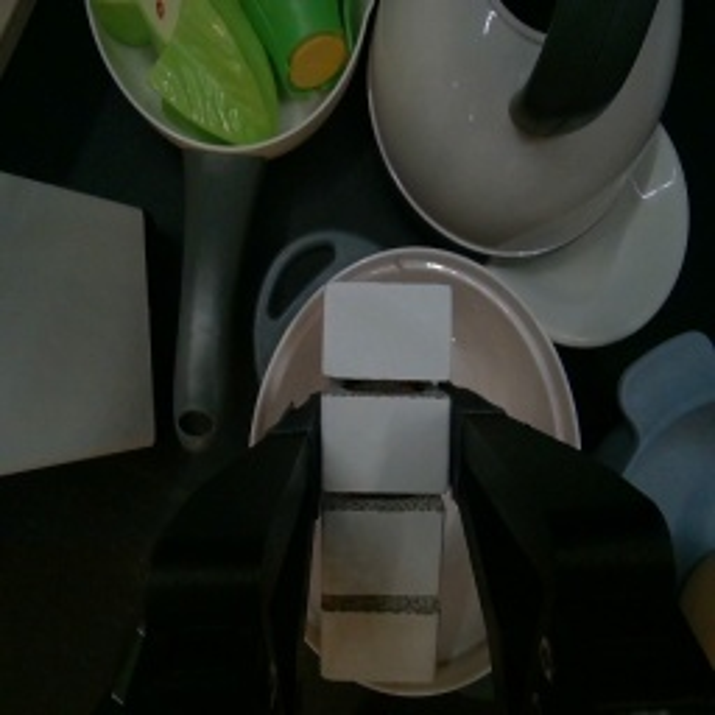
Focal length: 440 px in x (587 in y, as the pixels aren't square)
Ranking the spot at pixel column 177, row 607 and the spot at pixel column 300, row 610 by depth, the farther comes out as the spot at pixel column 300, row 610.
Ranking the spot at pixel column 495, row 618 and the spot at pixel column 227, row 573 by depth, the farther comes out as the spot at pixel column 495, row 618.
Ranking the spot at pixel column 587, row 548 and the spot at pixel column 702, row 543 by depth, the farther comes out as the spot at pixel column 702, row 543.
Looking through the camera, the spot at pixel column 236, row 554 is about 7.2 cm away.
